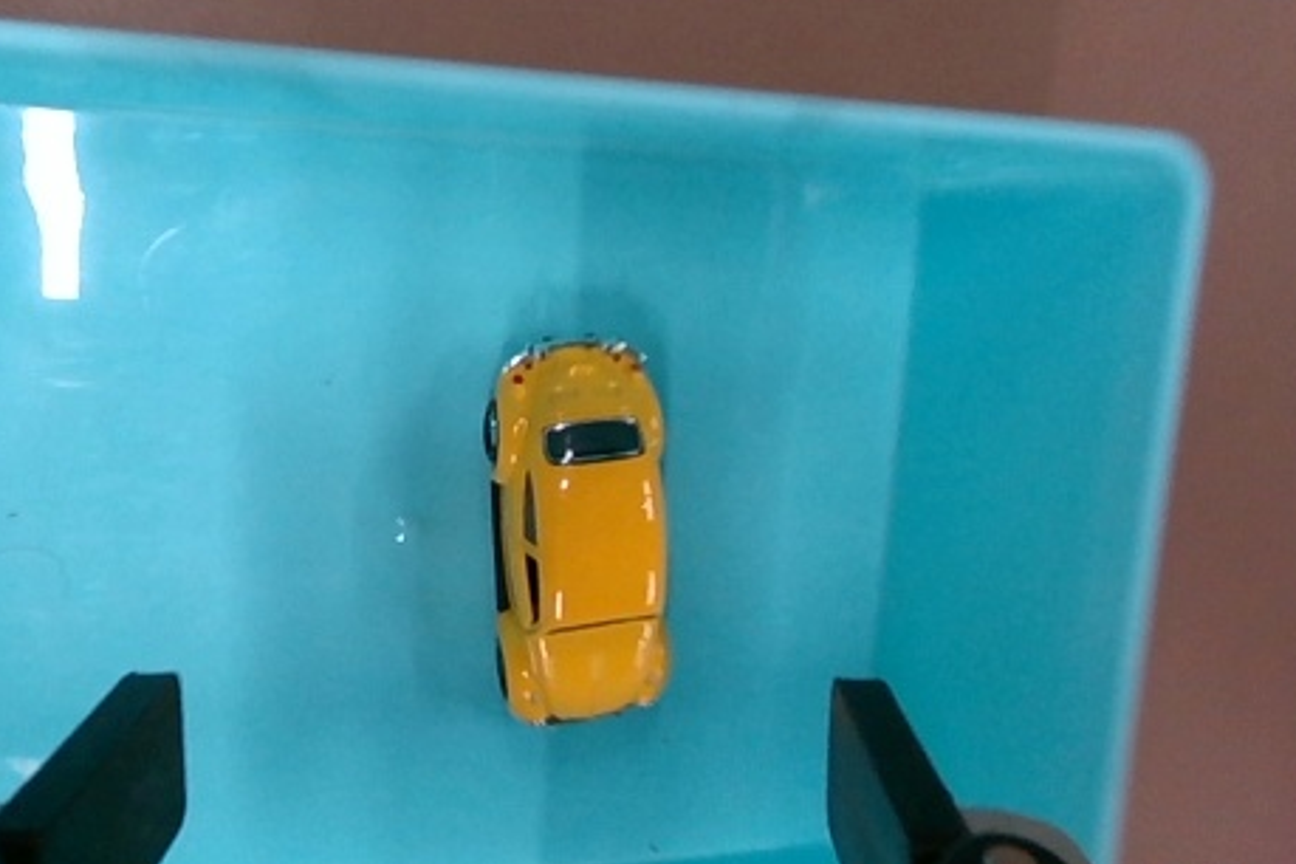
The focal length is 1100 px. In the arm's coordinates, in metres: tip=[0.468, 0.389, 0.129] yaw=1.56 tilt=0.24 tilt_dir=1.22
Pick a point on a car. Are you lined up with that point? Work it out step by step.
Car: pixel (577, 571)
Spot straight below the gripper: (429, 440)
Offset right in the image ≈ 0.032 m
Offset up in the image ≈ -0.026 m
Image right, in the arm's axes = (cos(yaw), sin(yaw)) = (cos(1.56), sin(1.56)) = (0.011, 1.000)
Image up, in the arm's axes = (-sin(yaw), cos(yaw)) = (-1.000, 0.011)
Move = offset right * image right + offset up * image up = 0.032 * (0.011, 1.000) + (-0.026) * (-1.000, 0.011) = (0.026, 0.032) m
Target = tip + move = (0.468, 0.389) + (0.026, 0.032) = (0.494, 0.421) m
Distance to move = sqrt(0.026^2 + 0.032^2) = 0.041 m
Lined up (within 0.02 m)? 0.041 >= 0.02, so no
